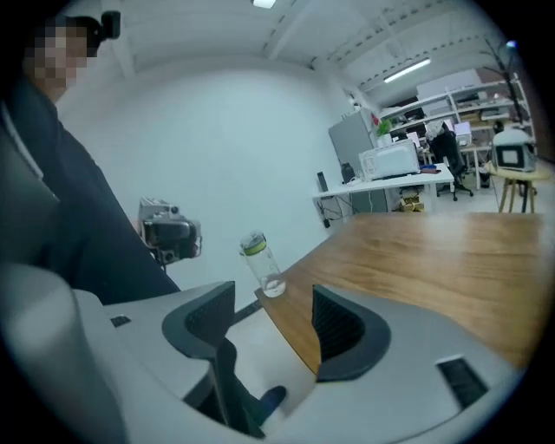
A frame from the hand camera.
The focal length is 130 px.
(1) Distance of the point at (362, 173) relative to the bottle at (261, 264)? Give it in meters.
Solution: 1.307m
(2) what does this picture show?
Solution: it's a wide-angle view from a gripper in a workshop or office-like room, with a wooden table in front and a person standing off to the left.
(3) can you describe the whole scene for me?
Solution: a gripper with two dark, ridged jaws is pointed at a wooden table with a clear bottle near its edge. a person in dark clothes stands on the left, next to a handheld device. behind them is a white-walled room with a desk, shelves and an office chair.
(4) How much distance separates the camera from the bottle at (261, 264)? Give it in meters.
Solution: 0.302m
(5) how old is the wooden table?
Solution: can't tell from the photo
